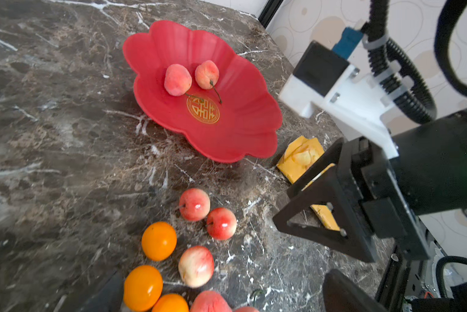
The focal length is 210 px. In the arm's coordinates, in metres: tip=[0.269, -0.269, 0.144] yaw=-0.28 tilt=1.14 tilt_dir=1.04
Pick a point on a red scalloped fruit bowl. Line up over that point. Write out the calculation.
Red scalloped fruit bowl: pixel (229, 130)
Spot straight below the gripper: (159, 297)
Offset right in the image ≈ 0.082 m
Offset up in the image ≈ 0.232 m
Image right, in the arm's axes = (cos(yaw), sin(yaw)) = (cos(-0.28), sin(-0.28)) = (0.961, -0.276)
Image up, in the arm's axes = (-sin(yaw), cos(yaw)) = (0.276, 0.961)
Move = offset right × image right + offset up × image up = 0.082 × (0.961, -0.276) + 0.232 × (0.276, 0.961) = (0.143, 0.200) m
Target = tip + move = (0.269, -0.269) + (0.143, 0.200) = (0.412, -0.069) m
Length of the move = √(0.143² + 0.200²) = 0.246 m
Already lined up (within 0.02 m)? 0.246 ≥ 0.02, so no
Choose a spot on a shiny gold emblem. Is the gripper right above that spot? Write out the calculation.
Shiny gold emblem: pixel (203, 108)
Spot straight below the gripper: (159, 297)
Offset right in the image ≈ 0.032 m
Offset up in the image ≈ 0.256 m
Image right, in the arm's axes = (cos(yaw), sin(yaw)) = (cos(-0.28), sin(-0.28)) = (0.961, -0.276)
Image up, in the arm's axes = (-sin(yaw), cos(yaw)) = (0.276, 0.961)
Move = offset right × image right + offset up × image up = 0.032 × (0.961, -0.276) + 0.256 × (0.276, 0.961) = (0.101, 0.237) m
Target = tip + move = (0.269, -0.269) + (0.101, 0.237) = (0.370, -0.032) m
Length of the move = √(0.101² + 0.237²) = 0.258 m
Lined up (within 0.02 m)? 0.258 ≥ 0.02, so no
